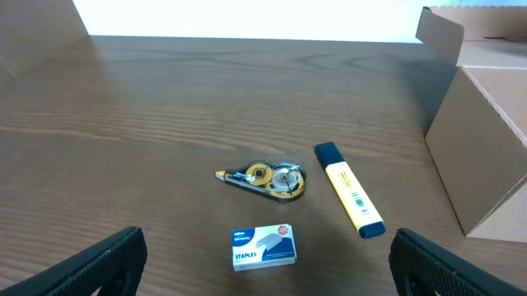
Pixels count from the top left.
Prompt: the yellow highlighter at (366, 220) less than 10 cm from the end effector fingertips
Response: No.

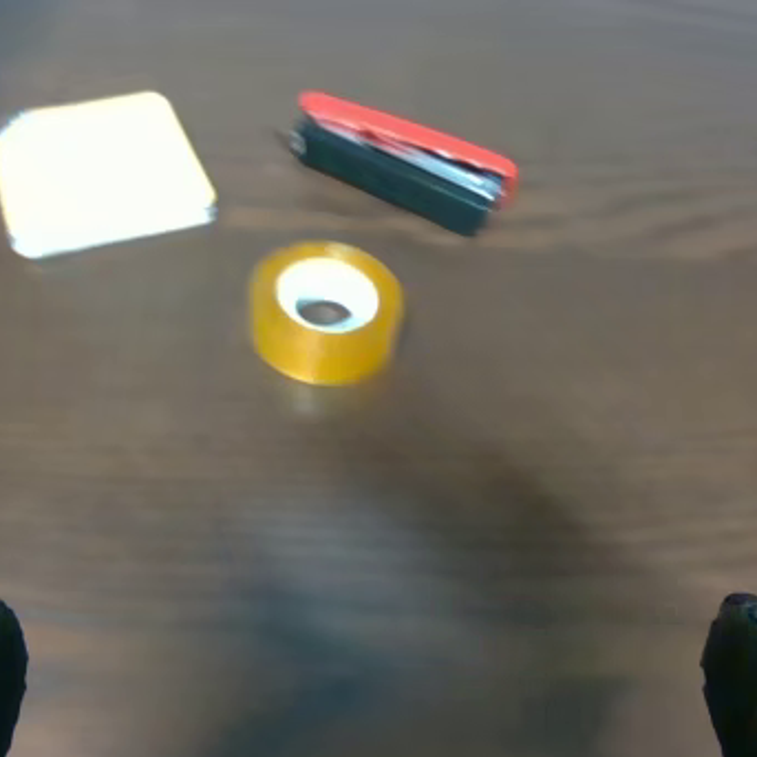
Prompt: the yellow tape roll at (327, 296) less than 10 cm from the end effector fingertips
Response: No.

